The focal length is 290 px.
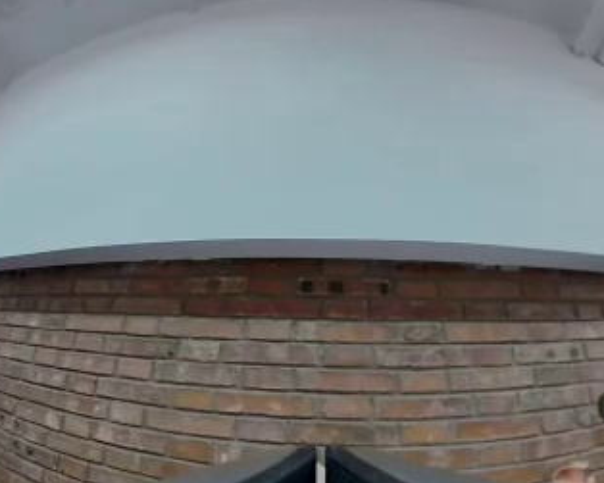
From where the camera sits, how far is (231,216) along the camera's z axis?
67.2cm

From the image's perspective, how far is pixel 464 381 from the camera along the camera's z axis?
0.550 m

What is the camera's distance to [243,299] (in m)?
0.711

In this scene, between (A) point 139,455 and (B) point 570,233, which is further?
(B) point 570,233

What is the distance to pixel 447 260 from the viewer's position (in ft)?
2.149

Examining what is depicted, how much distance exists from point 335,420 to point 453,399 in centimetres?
27.3

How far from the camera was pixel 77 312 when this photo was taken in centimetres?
73.8

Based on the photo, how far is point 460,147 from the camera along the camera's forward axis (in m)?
0.737

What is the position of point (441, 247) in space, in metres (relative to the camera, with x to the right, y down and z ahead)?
(0.309, 0.005, 0.606)

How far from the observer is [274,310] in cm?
68.7

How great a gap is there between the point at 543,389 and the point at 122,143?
4.641 ft

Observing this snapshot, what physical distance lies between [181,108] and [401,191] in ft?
2.508

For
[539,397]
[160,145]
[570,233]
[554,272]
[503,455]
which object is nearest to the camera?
[503,455]

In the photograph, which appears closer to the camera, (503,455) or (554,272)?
(503,455)

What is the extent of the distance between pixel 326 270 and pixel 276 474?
26.20 inches

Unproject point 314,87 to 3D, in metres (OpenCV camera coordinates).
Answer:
(0.037, -0.502, 0.915)

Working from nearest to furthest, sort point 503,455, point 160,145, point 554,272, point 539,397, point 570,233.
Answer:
point 503,455 → point 539,397 → point 570,233 → point 554,272 → point 160,145

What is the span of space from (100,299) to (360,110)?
0.939 metres

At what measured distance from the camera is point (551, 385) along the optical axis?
510 mm

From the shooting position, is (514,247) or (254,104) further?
(254,104)

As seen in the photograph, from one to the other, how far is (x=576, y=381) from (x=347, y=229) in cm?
71.4

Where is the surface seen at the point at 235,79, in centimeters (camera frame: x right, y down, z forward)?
(-23.4, -57.8, 98.8)

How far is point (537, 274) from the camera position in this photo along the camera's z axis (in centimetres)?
66.8
